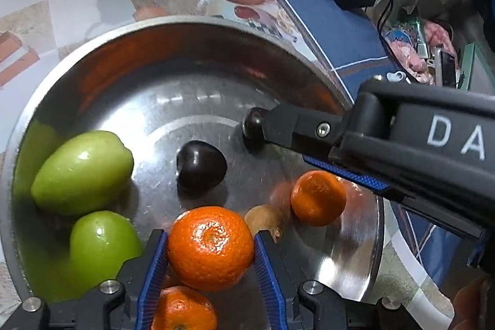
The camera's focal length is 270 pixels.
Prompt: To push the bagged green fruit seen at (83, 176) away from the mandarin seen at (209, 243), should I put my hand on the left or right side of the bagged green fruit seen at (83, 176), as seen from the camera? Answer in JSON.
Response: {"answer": "right"}

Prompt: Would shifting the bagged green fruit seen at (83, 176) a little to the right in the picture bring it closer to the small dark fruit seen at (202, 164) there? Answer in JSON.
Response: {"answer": "yes"}

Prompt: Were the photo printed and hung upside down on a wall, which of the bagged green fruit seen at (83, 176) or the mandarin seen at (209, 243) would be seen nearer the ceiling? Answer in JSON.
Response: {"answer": "the mandarin"}

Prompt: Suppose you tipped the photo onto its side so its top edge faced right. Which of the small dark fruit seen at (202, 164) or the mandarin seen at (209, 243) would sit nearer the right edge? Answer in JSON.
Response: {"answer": "the small dark fruit"}

